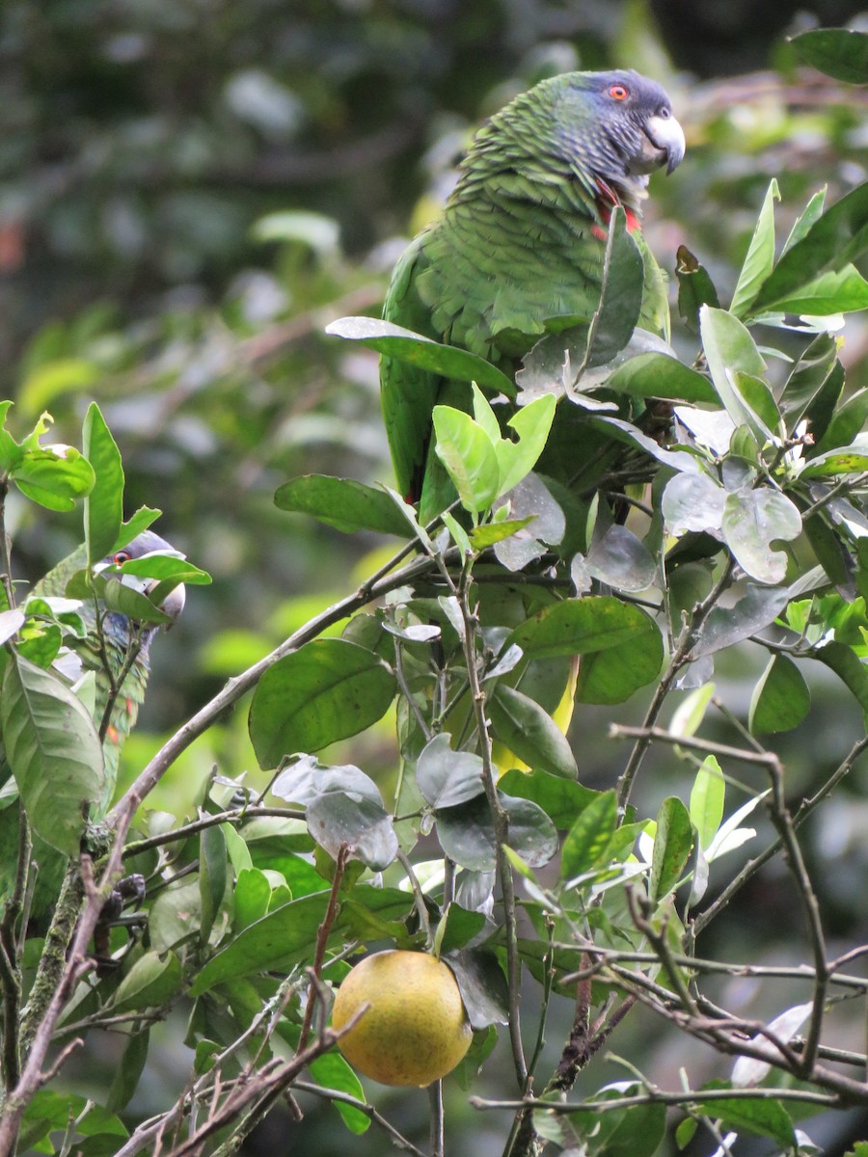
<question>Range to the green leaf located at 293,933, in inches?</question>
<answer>About 31.7 in from the camera.</answer>
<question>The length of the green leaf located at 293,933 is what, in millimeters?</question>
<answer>98 mm or so.</answer>
